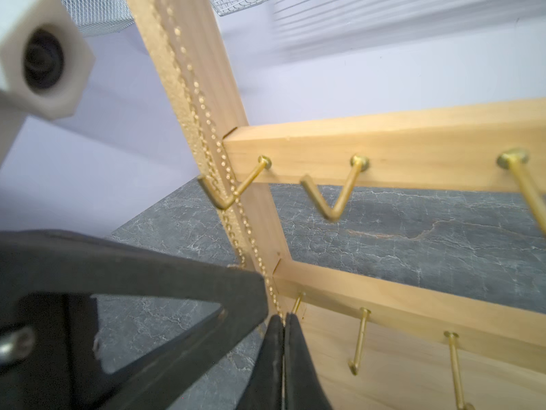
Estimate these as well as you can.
What distance is the point at (433, 396) from the camera at? [inches] Answer: 5.8 inches
Hey, which is nearer the camera, the point at (386, 30) or the point at (138, 137)? Answer: the point at (386, 30)
how far is the point at (384, 116) from the point at (386, 30) in real life
[inches] Answer: 14.5 inches
Can you tell how far the point at (409, 167) is from the camera? [inches] Answer: 2.8 inches
the point at (383, 382) or the point at (384, 116) nearer to camera Answer: the point at (384, 116)
How far does the camera sit from the point at (544, 246)? [inches] Answer: 8.2 inches
